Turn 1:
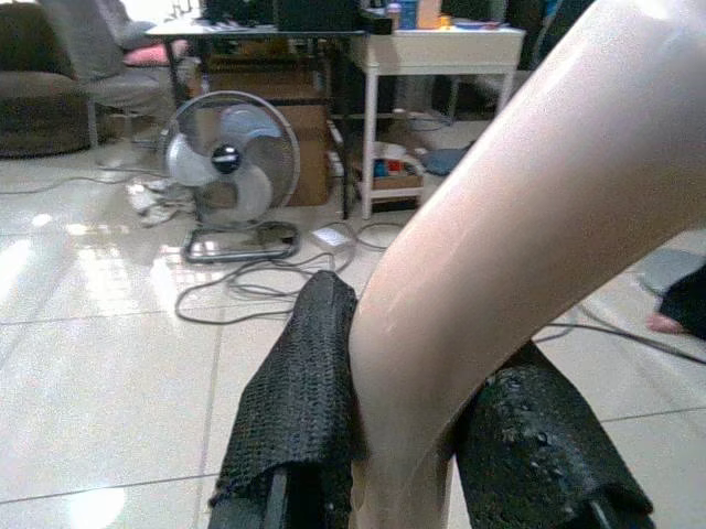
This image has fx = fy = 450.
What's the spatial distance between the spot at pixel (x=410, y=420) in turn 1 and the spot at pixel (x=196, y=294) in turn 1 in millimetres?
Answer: 1310 millimeters
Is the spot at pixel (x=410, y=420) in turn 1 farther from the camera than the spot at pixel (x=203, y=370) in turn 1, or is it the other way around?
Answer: the spot at pixel (x=203, y=370) in turn 1
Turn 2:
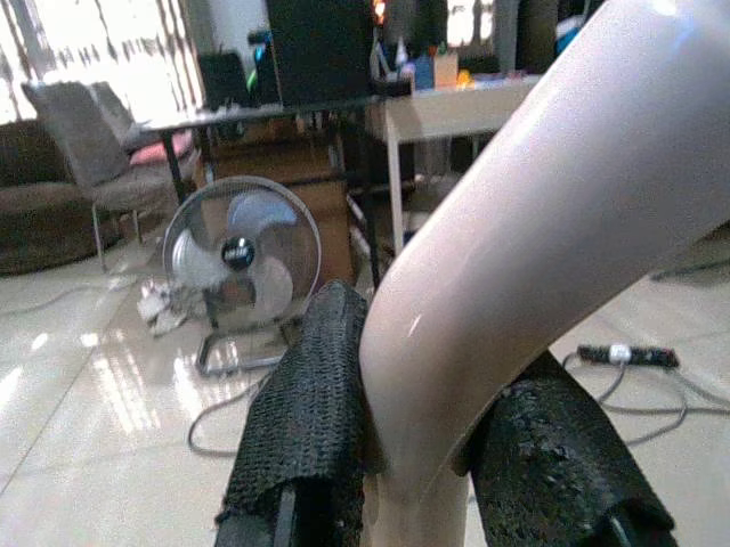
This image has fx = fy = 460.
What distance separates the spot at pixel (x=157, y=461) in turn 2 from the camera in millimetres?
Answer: 999 millimeters
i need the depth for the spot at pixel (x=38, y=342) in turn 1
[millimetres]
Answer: 1118 millimeters
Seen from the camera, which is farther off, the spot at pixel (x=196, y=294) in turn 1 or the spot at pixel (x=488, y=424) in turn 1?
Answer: the spot at pixel (x=196, y=294) in turn 1
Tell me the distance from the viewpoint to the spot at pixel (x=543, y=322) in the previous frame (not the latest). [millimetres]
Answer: 62 millimeters
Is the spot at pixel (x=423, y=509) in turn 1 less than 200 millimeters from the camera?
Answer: yes
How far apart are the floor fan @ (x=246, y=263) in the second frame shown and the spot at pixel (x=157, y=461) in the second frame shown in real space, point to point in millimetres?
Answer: 497 millimeters
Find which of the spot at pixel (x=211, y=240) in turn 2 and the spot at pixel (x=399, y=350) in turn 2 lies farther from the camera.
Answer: the spot at pixel (x=211, y=240) in turn 2
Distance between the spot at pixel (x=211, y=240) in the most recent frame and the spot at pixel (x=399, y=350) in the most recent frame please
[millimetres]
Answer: 1238 millimeters
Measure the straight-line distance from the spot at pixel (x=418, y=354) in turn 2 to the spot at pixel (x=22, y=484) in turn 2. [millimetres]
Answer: 1256 millimeters
